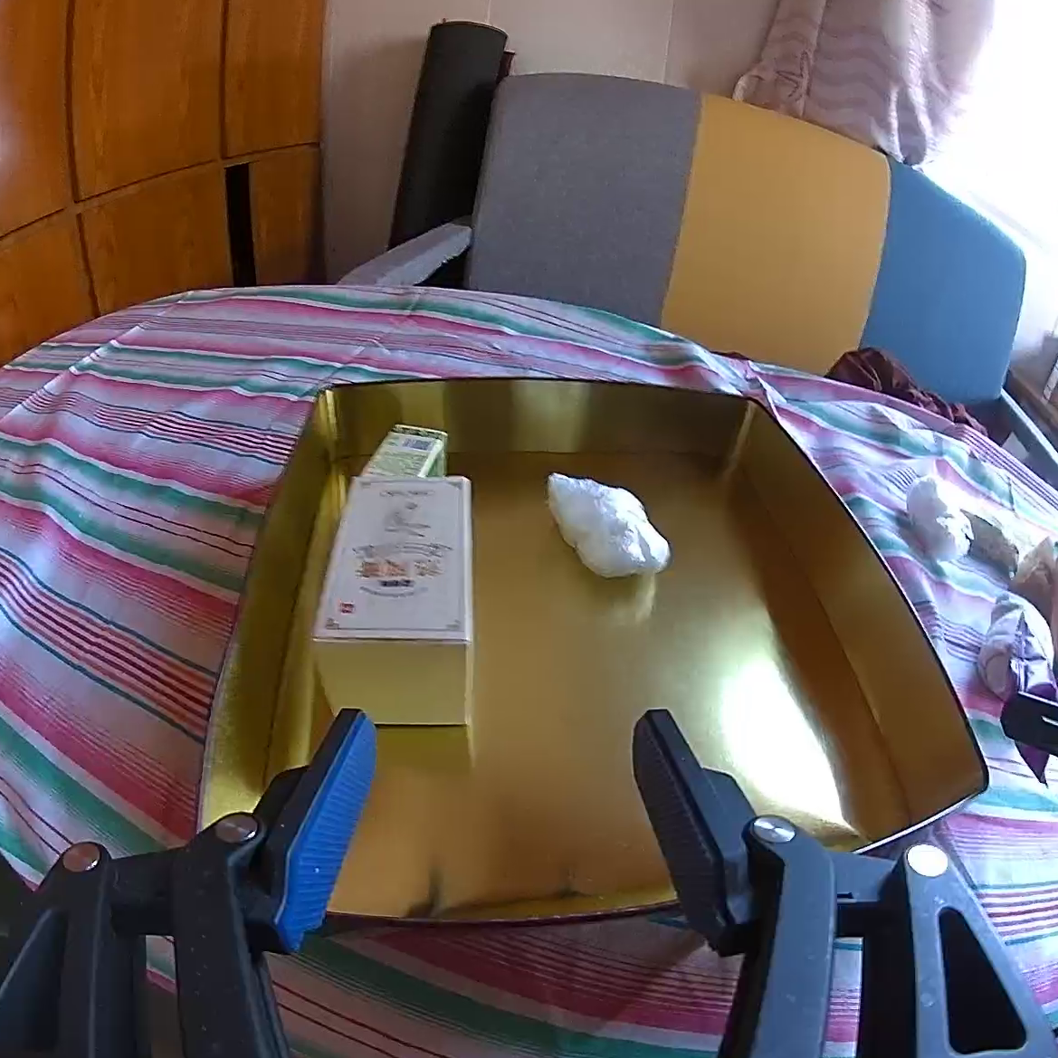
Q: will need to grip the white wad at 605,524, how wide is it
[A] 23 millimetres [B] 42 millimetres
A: [B]
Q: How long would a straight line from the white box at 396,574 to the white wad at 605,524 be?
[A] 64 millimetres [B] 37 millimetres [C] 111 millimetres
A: [C]
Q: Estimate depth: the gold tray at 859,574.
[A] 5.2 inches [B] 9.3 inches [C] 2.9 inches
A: [B]
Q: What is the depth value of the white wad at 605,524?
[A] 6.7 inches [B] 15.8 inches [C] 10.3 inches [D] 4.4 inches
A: [C]
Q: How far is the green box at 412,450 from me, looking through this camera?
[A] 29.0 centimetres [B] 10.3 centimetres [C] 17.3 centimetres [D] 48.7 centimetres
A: [A]
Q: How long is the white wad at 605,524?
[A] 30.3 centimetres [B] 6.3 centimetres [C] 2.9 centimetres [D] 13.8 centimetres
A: [B]
